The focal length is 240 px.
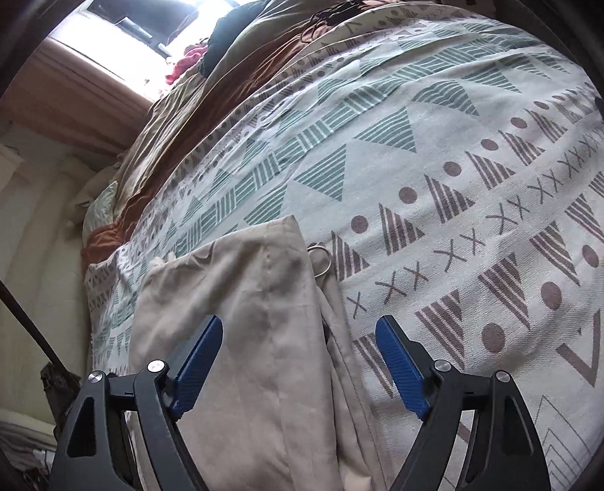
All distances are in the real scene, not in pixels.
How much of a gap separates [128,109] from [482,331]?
66.44 inches

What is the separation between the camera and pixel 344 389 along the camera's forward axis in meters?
0.137

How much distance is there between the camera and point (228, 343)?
190 millimetres

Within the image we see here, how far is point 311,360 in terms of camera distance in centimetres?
14.7

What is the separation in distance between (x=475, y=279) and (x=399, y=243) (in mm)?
64

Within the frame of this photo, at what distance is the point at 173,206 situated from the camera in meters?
0.531

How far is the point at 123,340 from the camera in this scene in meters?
0.468

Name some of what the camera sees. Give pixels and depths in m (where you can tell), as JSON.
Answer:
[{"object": "bedspread", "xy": [454, 186], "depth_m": 0.158}, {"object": "metal ring", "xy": [320, 259]}]

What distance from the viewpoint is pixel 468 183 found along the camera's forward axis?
15.1cm

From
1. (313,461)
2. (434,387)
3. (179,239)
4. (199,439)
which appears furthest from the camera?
(179,239)

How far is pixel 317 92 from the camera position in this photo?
345 mm

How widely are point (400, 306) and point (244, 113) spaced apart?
1.702 feet

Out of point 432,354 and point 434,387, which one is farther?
point 432,354

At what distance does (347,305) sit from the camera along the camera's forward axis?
175mm

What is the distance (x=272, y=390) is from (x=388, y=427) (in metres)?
0.086

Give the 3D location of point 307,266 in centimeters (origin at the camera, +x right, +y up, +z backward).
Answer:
(0.4, -1.6, -18.5)

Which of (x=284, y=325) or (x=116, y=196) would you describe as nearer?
(x=284, y=325)

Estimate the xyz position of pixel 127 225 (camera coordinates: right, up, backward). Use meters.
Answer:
(-0.688, 0.088, -0.775)
